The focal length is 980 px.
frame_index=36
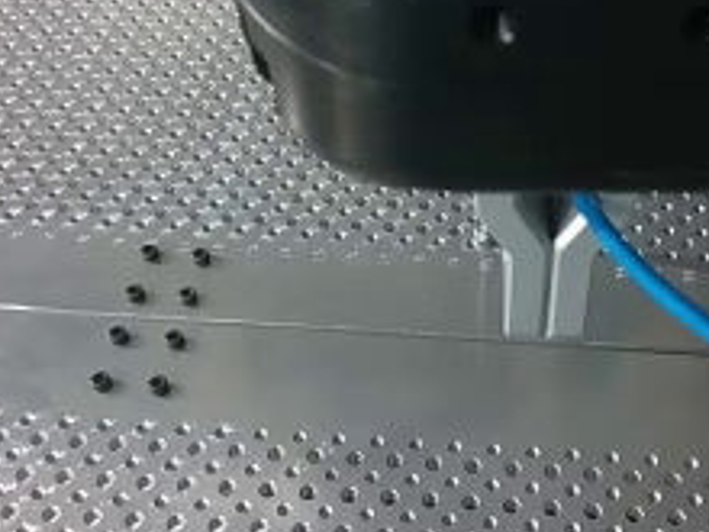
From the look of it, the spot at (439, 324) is 54.7 cm from the camera.
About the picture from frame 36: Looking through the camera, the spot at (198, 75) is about 70.4 cm away.
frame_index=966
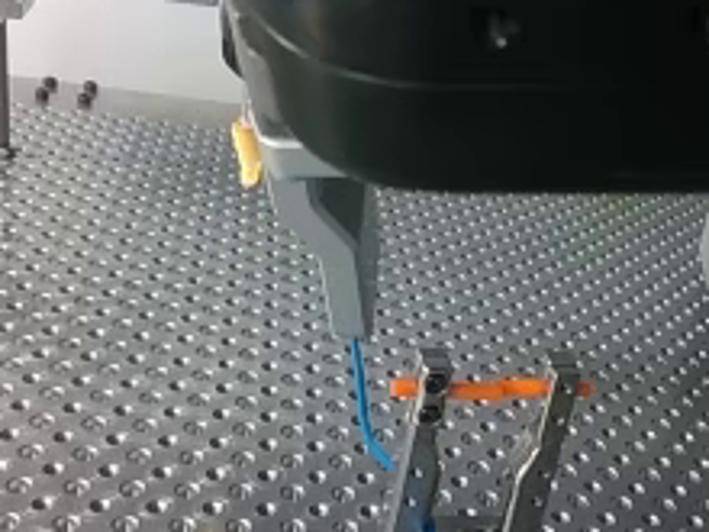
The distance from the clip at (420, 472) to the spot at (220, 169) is 52.0 cm.
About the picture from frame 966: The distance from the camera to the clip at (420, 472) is 18.7 cm.
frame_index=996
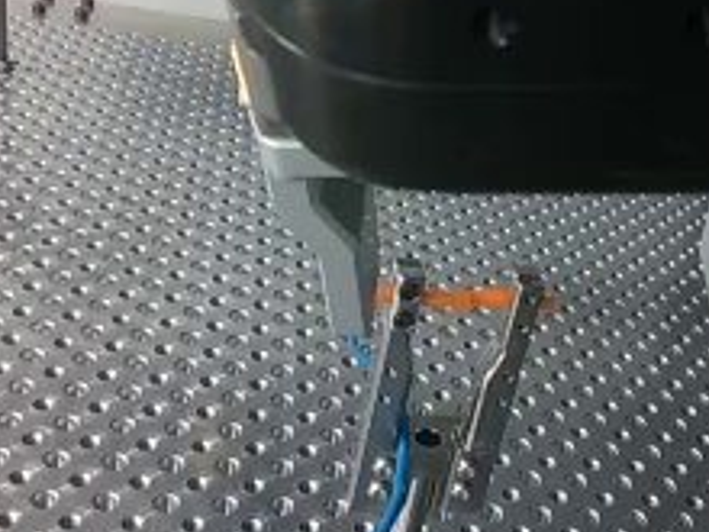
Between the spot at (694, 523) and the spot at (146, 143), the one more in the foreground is the spot at (694, 523).
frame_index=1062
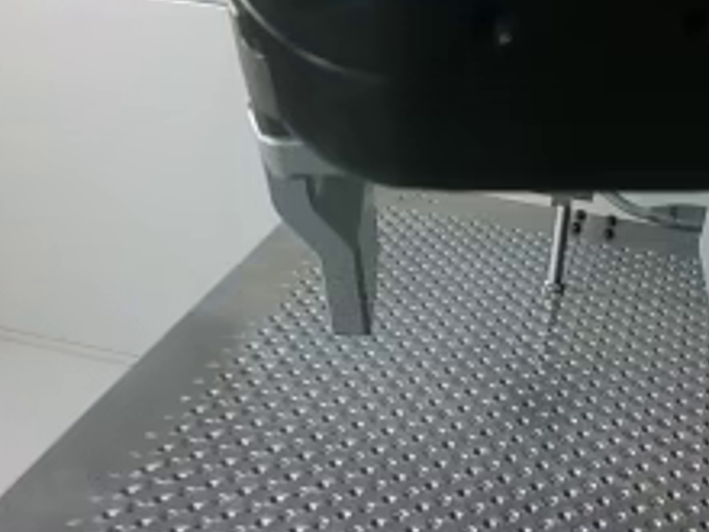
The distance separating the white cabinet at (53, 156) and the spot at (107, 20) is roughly 27.9 cm.
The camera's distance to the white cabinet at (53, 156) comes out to 170.9 cm.
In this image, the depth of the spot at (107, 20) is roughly 154.7 cm.
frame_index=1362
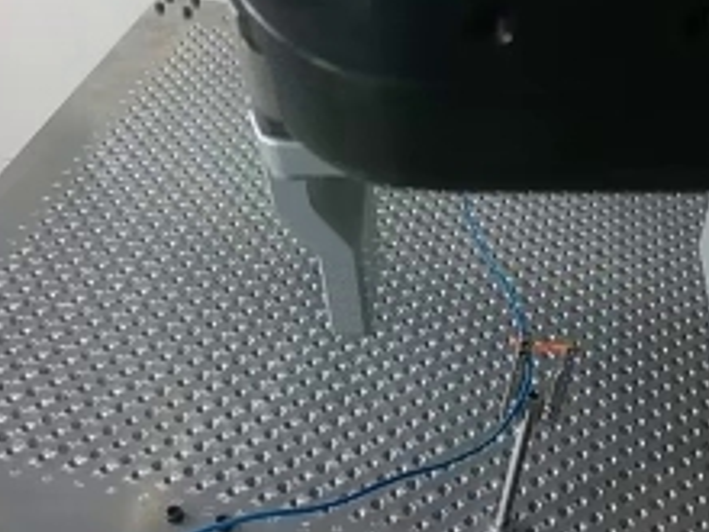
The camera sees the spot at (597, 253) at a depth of 83.1 cm.
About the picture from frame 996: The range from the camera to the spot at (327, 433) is 40.3 cm.
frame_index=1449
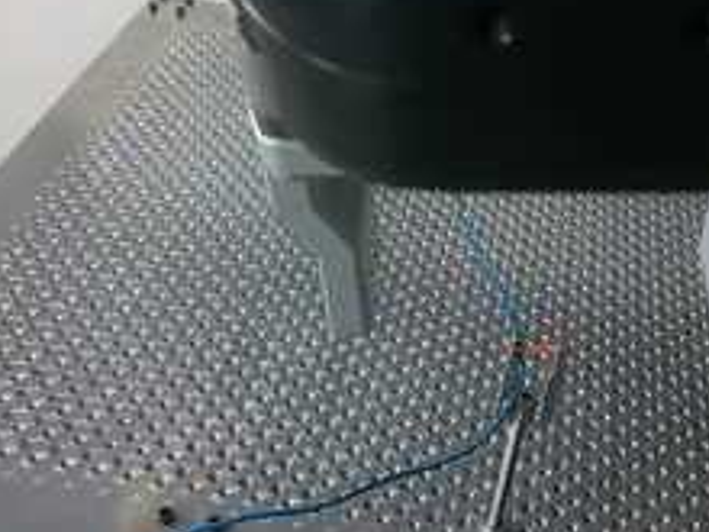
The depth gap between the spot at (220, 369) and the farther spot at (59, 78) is 113.4 cm.
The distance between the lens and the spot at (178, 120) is 94.7 cm.
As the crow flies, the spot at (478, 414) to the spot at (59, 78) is 137.9 cm.
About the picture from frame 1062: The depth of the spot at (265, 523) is 55.1 cm.
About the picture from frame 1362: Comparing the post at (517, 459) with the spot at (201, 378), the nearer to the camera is the post at (517, 459).
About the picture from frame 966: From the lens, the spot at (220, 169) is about 68.6 cm away.
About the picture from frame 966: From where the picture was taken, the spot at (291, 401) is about 45.2 cm away.
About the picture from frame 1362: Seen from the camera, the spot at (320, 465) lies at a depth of 64.4 cm.
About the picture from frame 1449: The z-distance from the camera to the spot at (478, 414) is 68.6 cm.
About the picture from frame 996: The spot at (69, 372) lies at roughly 41.4 cm from the camera.
